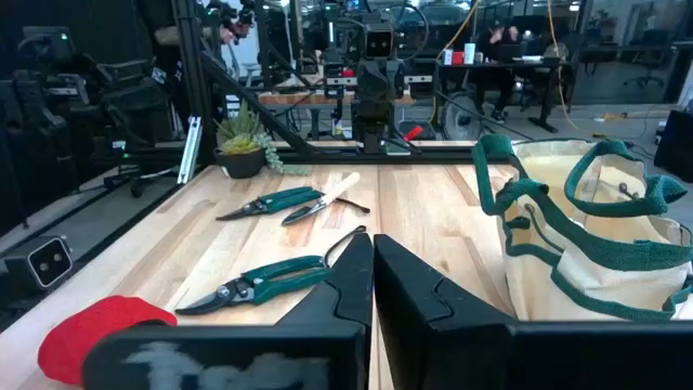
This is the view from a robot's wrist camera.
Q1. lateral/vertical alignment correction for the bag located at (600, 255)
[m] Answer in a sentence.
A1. To center the bag on the tool axis, the gripper moves 0.153 m right and 0.061 m down.

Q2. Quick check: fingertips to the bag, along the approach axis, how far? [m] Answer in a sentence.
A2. For the fingertips to be even with the bag, the arm must advance 0.101 m.

